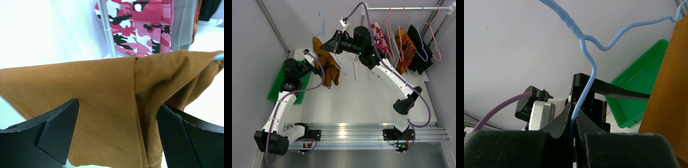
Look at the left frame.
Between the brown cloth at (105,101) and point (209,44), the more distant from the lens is point (209,44).
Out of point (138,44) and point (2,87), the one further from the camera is point (138,44).
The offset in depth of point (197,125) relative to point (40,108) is -0.096 metres.
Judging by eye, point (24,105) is 0.179 metres from the camera.
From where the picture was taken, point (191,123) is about 0.079 metres away.
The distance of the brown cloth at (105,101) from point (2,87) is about 0.134 metres.
